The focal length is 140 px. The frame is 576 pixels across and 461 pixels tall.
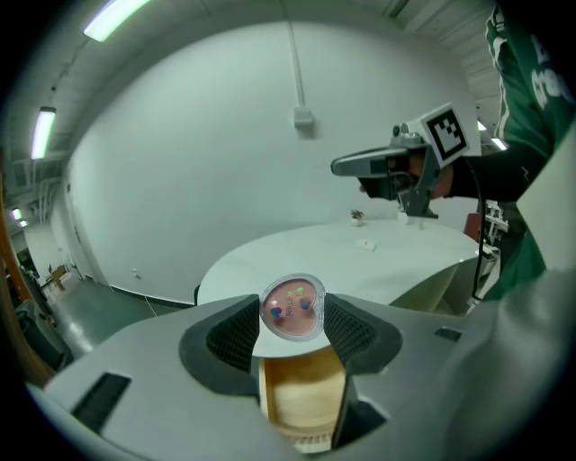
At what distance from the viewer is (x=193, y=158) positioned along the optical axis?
63.6cm

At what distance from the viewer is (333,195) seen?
2.375 ft

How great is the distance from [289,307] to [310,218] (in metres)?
0.679

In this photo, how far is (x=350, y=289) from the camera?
0.307 m

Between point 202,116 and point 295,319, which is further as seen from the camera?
point 202,116

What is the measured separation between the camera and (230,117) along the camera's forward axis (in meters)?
0.571

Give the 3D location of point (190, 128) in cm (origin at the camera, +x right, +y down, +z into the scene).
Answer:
(-57.3, -58.5, 57.3)

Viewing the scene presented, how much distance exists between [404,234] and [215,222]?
3.327 ft

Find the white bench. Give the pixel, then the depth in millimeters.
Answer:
(378, 262), 382 millimeters

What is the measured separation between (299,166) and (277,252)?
0.457 meters

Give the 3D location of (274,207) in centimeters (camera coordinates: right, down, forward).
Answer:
(-8.6, -12.1, 74.4)

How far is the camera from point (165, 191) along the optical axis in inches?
27.18

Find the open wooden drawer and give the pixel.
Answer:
(301, 401)

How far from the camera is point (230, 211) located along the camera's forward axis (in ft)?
2.449

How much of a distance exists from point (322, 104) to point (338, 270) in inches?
31.39

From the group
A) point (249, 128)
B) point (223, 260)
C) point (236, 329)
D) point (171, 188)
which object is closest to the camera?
point (236, 329)

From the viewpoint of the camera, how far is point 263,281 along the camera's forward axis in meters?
0.379

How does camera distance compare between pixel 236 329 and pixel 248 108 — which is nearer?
pixel 236 329

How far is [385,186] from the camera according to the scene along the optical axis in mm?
187
